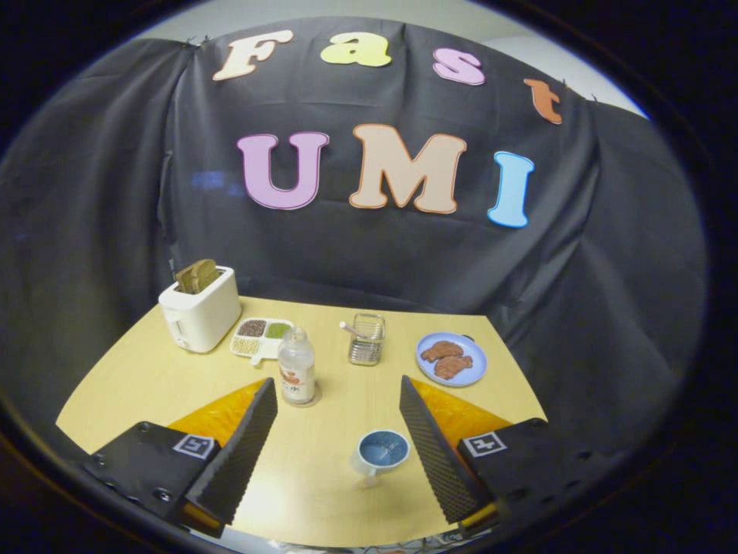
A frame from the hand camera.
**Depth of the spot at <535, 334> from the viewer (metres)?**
0.960 m

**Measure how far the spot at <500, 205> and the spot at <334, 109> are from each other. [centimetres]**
66.0 cm

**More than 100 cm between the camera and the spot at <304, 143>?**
no

